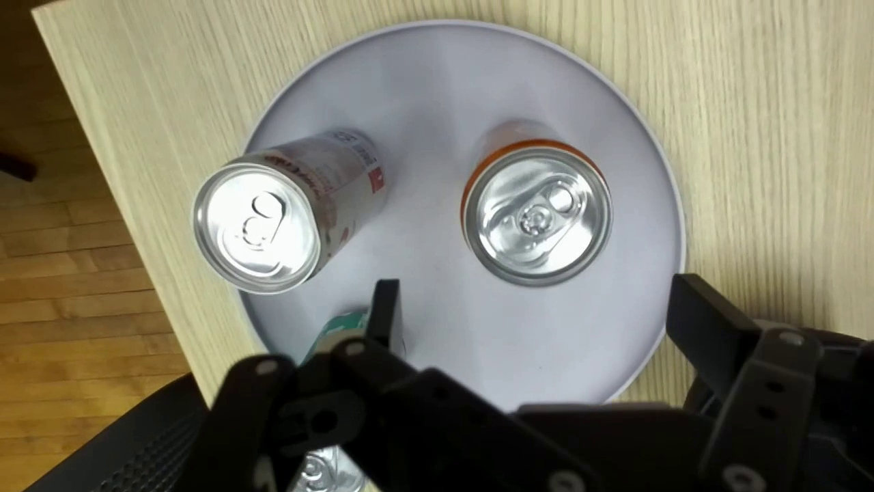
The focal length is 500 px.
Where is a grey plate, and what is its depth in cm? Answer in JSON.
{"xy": [429, 79], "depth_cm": 27.0}
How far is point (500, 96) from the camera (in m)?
0.268
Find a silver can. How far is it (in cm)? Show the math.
Location: (292, 197)
Edge pixels: (271, 148), (313, 275)
Size in the image = sqrt((313 - 271)^2 + (275 - 148)^2) = 134 px
True size: about 5.3 cm
Depth = focal length * true size / size in the image = 500 * 5.3 / 134 = 19.8 cm
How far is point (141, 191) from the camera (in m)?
0.316
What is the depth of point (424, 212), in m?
0.295
